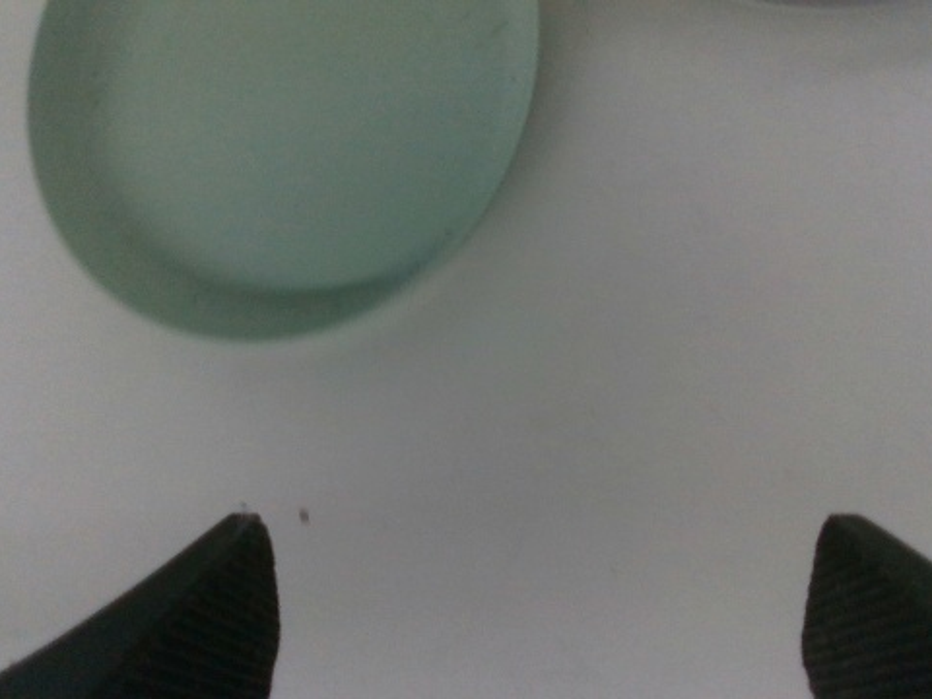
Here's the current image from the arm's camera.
how far do I still have to push forward to be even with the mint green bowl at <282, 156>
I need it in cm. Use a full sentence. Looking down the gripper's axis, the fingertips are behind the mint green bowl at <282, 156> by 22.0 centimetres.
Where does the mint green bowl at <282, 156> sit laterally compared with the fingertips? I need it in cm. Use a full sentence. I need to move sideways to line up with the mint green bowl at <282, 156>, and the move is 8.3 centimetres left.
